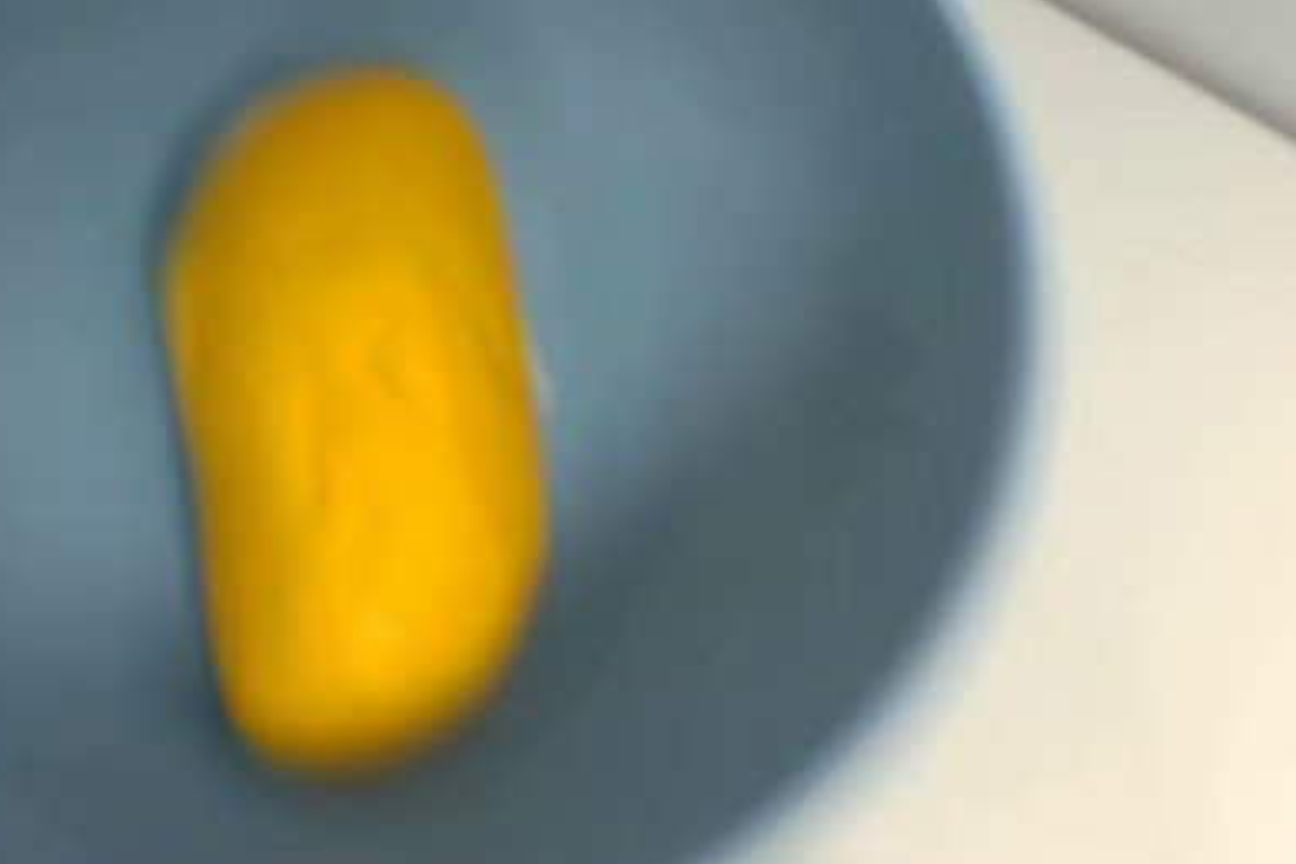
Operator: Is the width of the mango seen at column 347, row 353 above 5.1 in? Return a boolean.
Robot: false
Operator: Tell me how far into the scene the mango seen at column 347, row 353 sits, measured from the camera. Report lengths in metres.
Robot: 0.317
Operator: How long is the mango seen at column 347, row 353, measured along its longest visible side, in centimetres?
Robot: 11.4
